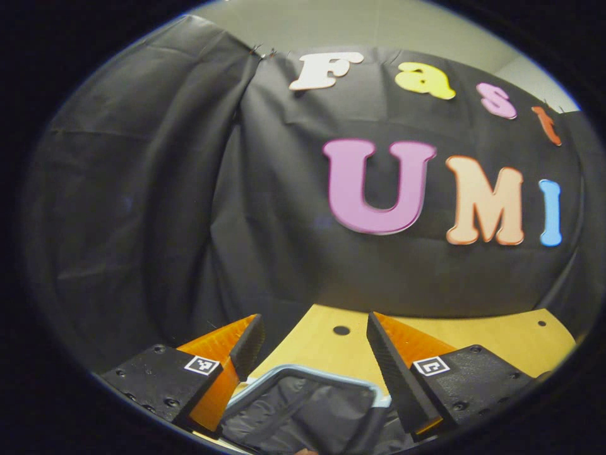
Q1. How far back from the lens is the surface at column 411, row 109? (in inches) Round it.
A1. 19 in.

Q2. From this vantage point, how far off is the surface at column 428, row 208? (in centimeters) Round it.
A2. 49 cm.

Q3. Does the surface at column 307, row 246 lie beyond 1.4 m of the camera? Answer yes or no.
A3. No.

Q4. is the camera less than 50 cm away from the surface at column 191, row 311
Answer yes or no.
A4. No.

